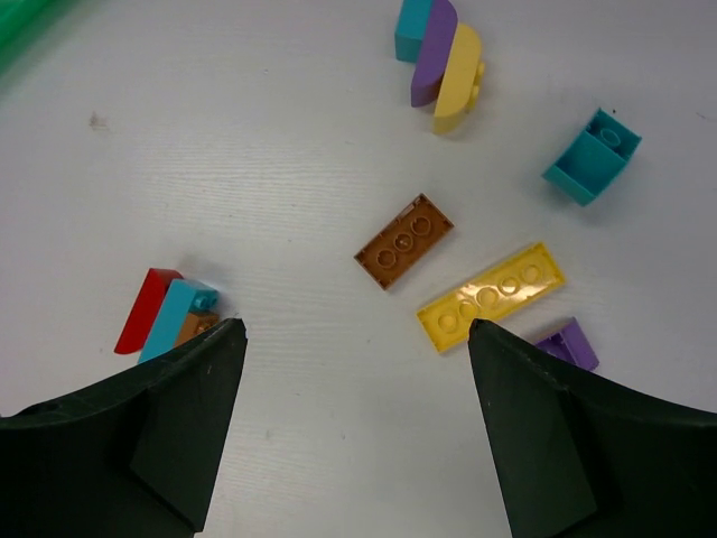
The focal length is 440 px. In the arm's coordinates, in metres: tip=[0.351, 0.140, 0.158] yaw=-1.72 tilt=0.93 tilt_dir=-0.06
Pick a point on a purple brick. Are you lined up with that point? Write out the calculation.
Purple brick: pixel (441, 25)
Where the gripper would land if lowered vertically: (386, 313)
Offset right in the image ≈ 0.040 m
Offset up in the image ≈ 0.184 m
Image right, in the arm's axes = (cos(yaw), sin(yaw)) = (cos(-1.72), sin(-1.72)) = (-0.149, -0.989)
Image up, in the arm's axes = (-sin(yaw), cos(yaw)) = (0.989, -0.149)
Move = offset right * image right + offset up * image up = 0.040 * (-0.149, -0.989) + 0.184 * (0.989, -0.149) = (0.176, -0.067) m
Target = tip + move = (0.351, 0.140) + (0.176, -0.067) = (0.527, 0.073) m
Distance to move = sqrt(0.176^2 + (-0.067)^2) = 0.188 m
Lined up (within 0.02 m)? 0.188 >= 0.02, so no
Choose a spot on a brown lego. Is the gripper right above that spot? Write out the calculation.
Brown lego: pixel (389, 254)
Where the gripper would land if lowered vertically: (386, 313)
Offset right in the image ≈ 0.002 m
Offset up in the image ≈ 0.040 m
Image right, in the arm's axes = (cos(yaw), sin(yaw)) = (cos(-1.72), sin(-1.72)) = (-0.149, -0.989)
Image up, in the arm's axes = (-sin(yaw), cos(yaw)) = (0.989, -0.149)
Move = offset right * image right + offset up * image up = 0.002 * (-0.149, -0.989) + 0.040 * (0.989, -0.149) = (0.039, -0.008) m
Target = tip + move = (0.351, 0.140) + (0.039, -0.008) = (0.390, 0.132) m
Distance to move = sqrt(0.039^2 + (-0.008)^2) = 0.040 m
Lined up (within 0.02 m)? 0.040 >= 0.02, so no
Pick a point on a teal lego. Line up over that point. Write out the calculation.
Teal lego: pixel (603, 148)
Where the gripper would land if lowered vertically: (386, 313)
Offset right in the image ≈ 0.126 m
Offset up in the image ≈ 0.093 m
Image right, in the arm's axes = (cos(yaw), sin(yaw)) = (cos(-1.72), sin(-1.72)) = (-0.149, -0.989)
Image up, in the arm's axes = (-sin(yaw), cos(yaw)) = (0.989, -0.149)
Move = offset right * image right + offset up * image up = 0.126 * (-0.149, -0.989) + 0.093 * (0.989, -0.149) = (0.073, -0.138) m
Target = tip + move = (0.351, 0.140) + (0.073, -0.138) = (0.424, 0.002) m
Distance to move = sqrt(0.073^2 + (-0.138)^2) = 0.156 m
Already lined up (within 0.02 m)? 0.156 >= 0.02, so no
